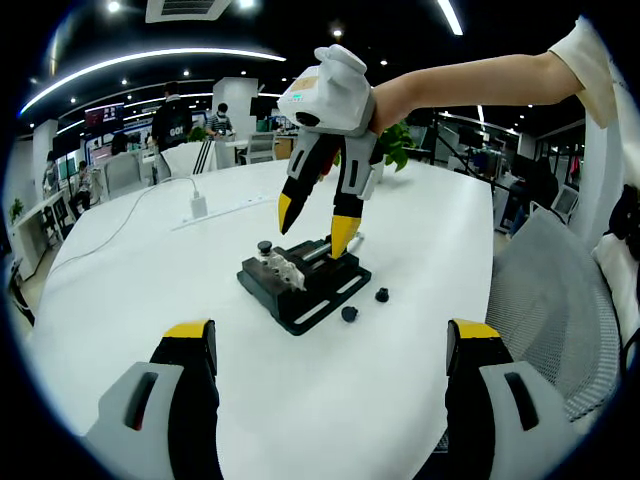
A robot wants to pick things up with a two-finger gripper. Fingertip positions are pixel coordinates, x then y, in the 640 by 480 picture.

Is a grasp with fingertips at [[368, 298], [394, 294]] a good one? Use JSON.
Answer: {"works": true}

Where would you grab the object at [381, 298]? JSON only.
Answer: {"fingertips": [[377, 288], [386, 306]]}

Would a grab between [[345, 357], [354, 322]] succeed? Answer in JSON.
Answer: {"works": false, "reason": "finger_hits_object"}

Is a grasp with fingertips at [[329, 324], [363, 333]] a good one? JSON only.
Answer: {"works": false, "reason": "misses"}

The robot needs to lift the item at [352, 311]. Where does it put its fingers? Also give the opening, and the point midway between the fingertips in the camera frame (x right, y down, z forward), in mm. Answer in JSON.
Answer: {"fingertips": [[332, 313], [365, 319]], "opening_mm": 39, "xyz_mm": [24, 98, 234]}

